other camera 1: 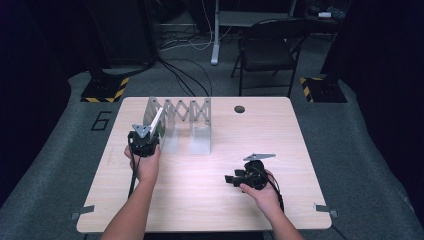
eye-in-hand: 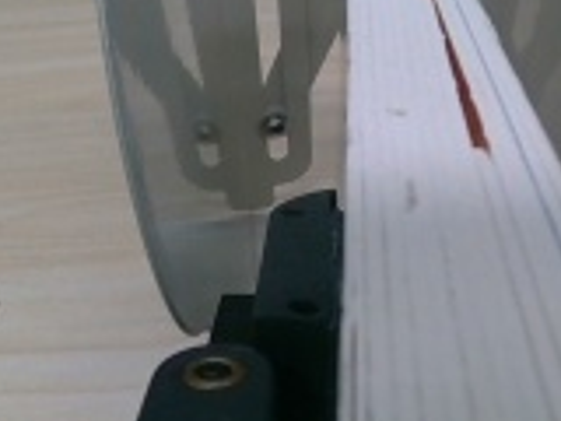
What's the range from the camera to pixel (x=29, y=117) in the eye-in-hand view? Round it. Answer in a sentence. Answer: The camera sees pixel (x=29, y=117) in the eye-in-hand view at a depth of 0.31 m.
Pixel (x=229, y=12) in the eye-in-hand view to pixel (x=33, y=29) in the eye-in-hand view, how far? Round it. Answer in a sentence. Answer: The Euclidean distance from pixel (x=229, y=12) in the eye-in-hand view to pixel (x=33, y=29) in the eye-in-hand view measures 0.19 m.
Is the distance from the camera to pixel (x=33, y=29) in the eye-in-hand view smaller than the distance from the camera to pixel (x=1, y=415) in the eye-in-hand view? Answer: No
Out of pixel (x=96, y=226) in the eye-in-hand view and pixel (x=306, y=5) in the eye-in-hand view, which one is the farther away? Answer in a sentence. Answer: From the camera's viewpoint, the farther of pixel (x=96, y=226) in the eye-in-hand view and pixel (x=306, y=5) in the eye-in-hand view is pixel (x=96, y=226) in the eye-in-hand view.
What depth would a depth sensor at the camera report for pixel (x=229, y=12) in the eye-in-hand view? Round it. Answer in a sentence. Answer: Pixel (x=229, y=12) in the eye-in-hand view lies at roughly 0.20 m from the camera.
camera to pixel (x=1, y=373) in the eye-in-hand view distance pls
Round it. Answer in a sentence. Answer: The camera is separated from pixel (x=1, y=373) in the eye-in-hand view by 0.23 m.
